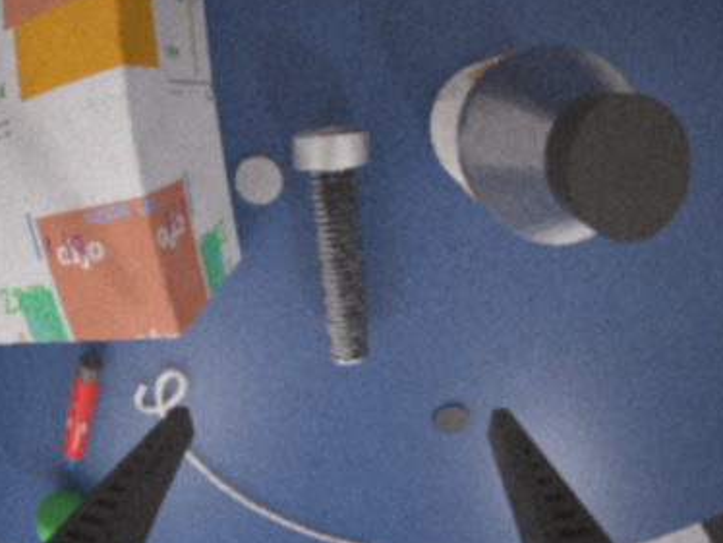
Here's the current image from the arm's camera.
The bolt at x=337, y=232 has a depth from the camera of 184 mm.
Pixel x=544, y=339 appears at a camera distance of 225 mm.
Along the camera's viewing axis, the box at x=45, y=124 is 114 mm out.
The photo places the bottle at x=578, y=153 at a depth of 74 mm.
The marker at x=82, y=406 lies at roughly 237 mm from the camera.
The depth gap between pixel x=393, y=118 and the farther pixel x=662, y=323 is 33 mm.
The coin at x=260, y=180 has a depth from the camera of 197 mm.
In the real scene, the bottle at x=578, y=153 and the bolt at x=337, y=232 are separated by 121 mm, point to point.
